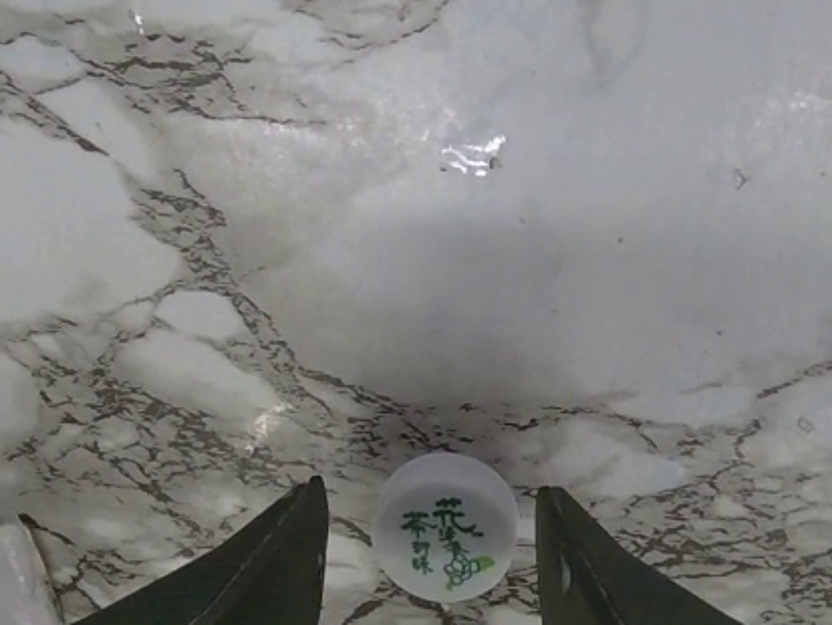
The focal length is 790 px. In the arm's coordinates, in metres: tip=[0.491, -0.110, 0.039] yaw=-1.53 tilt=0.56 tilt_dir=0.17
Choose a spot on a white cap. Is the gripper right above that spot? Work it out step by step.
White cap: at (444, 533)
Where the gripper would land: (430, 502)
Gap right in the picture ≈ 0.003 m
Gap up in the picture ≈ -0.005 m
Picture right, in the arm's axes = (cos(yaw), sin(yaw)) = (cos(-1.53), sin(-1.53)) = (0.041, -0.999)
Picture up, in the arm's axes = (-sin(yaw), cos(yaw)) = (0.999, 0.041)
Move = gap right · picture right + gap up · picture up = 0.003 · (0.041, -0.999) + (-0.005) · (0.999, 0.041) = (-0.005, -0.003) m
Goal = tip + move = (0.491, -0.110) + (-0.005, -0.003) = (0.486, -0.113) m
Length of the move = √((-0.005)² + (-0.003)²) = 0.006 m
Lined up (within 0.02 m)? 0.006 < 0.02, so yes
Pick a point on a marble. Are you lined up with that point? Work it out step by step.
Marble: at (694, 216)
Where the gripper would land: (430, 502)
Gap right in the picture ≈ 0.047 m
Gap up in the picture ≈ 0.052 m
Picture right, in the arm's axes = (cos(yaw), sin(yaw)) = (cos(-1.53), sin(-1.53)) = (0.041, -0.999)
Picture up, in the arm's axes = (-sin(yaw), cos(yaw)) = (0.999, 0.041)
Move = gap right · picture right + gap up · picture up = 0.047 · (0.041, -0.999) + 0.052 · (0.999, 0.041) = (0.054, -0.045) m
Goal = tip + move = (0.491, -0.110) + (0.054, -0.045) = (0.545, -0.155) m
Length of the move = √(0.054² + (-0.045)²) = 0.070 m
Lined up (within 0.02 m)? 0.070 ≥ 0.02, so no
